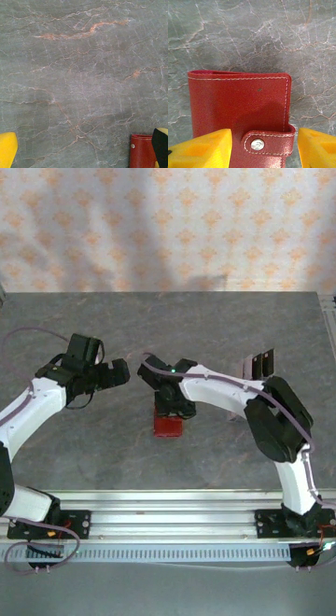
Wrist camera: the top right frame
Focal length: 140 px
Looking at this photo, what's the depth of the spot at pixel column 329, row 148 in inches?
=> 2.7 in
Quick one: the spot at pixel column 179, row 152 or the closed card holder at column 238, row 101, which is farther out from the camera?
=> The closed card holder at column 238, row 101
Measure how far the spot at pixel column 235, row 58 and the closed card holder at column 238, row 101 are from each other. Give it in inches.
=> 1.4 in
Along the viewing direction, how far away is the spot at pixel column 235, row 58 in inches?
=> 4.3 in
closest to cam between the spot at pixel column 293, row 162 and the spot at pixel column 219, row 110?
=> The spot at pixel column 219, row 110
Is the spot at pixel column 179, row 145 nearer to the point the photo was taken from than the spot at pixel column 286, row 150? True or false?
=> True
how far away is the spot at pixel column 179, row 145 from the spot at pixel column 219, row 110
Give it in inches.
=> 1.2 in
